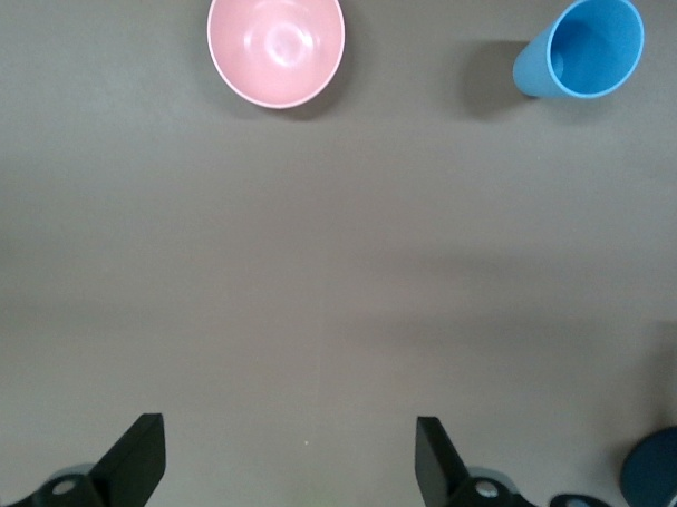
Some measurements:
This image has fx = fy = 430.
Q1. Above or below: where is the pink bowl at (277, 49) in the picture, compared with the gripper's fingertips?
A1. above

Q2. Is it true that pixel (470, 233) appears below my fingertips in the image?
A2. no

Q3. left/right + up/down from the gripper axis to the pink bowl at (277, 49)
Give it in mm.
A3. left by 35, up by 260

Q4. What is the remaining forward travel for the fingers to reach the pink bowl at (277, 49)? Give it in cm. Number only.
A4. 33.0

